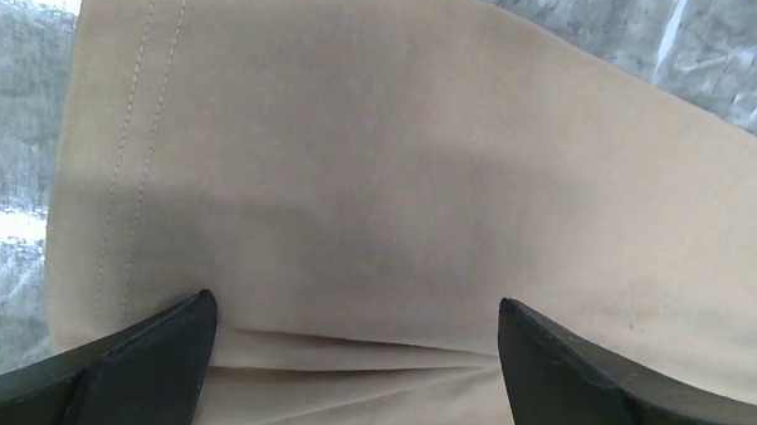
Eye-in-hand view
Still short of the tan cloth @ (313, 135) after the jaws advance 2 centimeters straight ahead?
Yes.
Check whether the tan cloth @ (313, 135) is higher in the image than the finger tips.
Yes.
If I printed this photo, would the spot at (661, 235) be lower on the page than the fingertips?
No.
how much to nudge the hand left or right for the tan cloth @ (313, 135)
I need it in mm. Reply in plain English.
Measured sideways from the fingers, the position of the tan cloth @ (313, 135) is 12 millimeters left.
